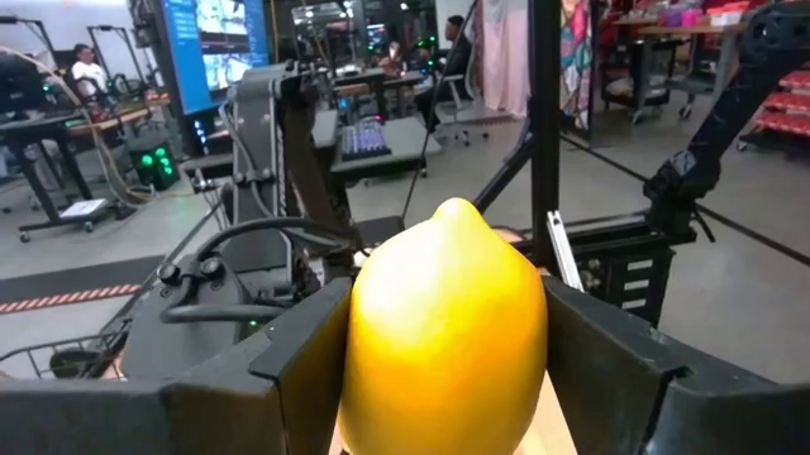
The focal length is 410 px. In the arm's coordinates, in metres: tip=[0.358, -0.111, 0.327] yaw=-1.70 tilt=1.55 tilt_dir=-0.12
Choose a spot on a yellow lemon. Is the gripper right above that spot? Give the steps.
Yellow lemon: pixel (442, 321)
Going straight down, the gripper lands at: (446, 302)
Error right in the picture ≈ -0.002 m
Error up in the picture ≈ -0.026 m
Picture right, in the arm's axes = (cos(yaw), sin(yaw)) = (cos(-1.70), sin(-1.70)) = (-0.129, -0.992)
Picture up, in the arm's axes = (-sin(yaw), cos(yaw)) = (0.992, -0.129)
Move = error right × picture right + error up × picture up = -0.002 × (-0.129, -0.992) + (-0.026) × (0.992, -0.129) = (-0.026, 0.005) m
Target = tip + move = (0.358, -0.111) + (-0.026, 0.005) = (0.332, -0.106) m
Length of the move = √((-0.026)² + 0.005²) = 0.026 m
Lined up (within 0.02 m)? 0.026 ≥ 0.02, so no
